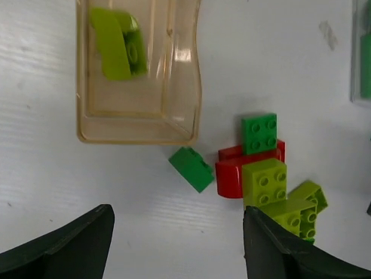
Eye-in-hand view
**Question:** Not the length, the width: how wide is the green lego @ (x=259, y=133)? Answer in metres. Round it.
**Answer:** 0.03 m or so.

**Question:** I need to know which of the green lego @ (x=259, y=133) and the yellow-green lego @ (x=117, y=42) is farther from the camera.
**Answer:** Farther: the green lego

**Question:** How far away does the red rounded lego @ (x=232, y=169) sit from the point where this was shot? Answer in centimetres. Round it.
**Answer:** Approximately 25 cm.

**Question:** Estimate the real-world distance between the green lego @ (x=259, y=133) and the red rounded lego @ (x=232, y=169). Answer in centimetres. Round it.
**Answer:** I get 4 cm.

